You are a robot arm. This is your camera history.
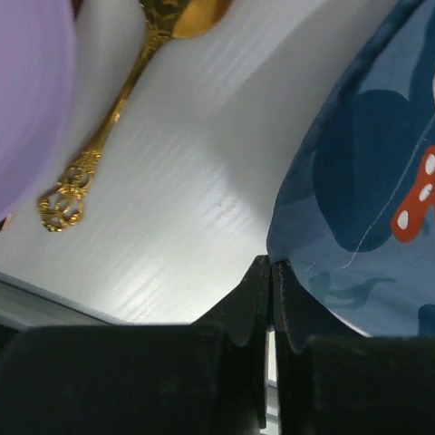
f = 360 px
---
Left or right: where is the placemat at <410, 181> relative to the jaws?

right

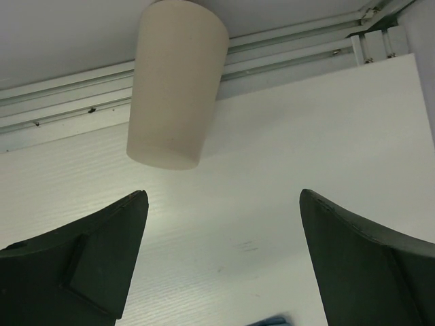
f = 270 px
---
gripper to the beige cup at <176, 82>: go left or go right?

left

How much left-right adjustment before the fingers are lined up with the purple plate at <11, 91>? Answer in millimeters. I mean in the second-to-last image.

left: 107 millimetres

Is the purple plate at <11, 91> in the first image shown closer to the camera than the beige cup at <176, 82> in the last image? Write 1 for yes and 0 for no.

1

